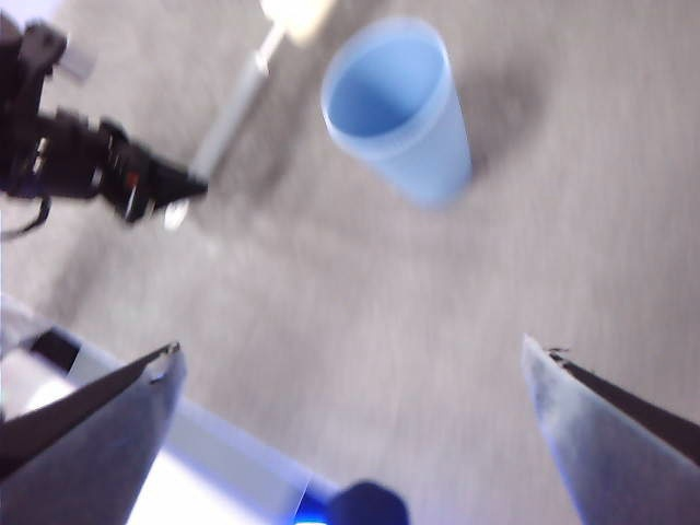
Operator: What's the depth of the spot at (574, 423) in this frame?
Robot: 9.6 cm or so.
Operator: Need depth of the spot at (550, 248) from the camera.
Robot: The camera is 33.1 cm from the spot at (550, 248).
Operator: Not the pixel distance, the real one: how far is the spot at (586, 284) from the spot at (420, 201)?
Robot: Looks like 13.0 cm.
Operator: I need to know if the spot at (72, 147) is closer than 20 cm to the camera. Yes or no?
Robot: no
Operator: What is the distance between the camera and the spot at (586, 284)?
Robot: About 31.4 cm.
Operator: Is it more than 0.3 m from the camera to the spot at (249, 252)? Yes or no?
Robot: yes
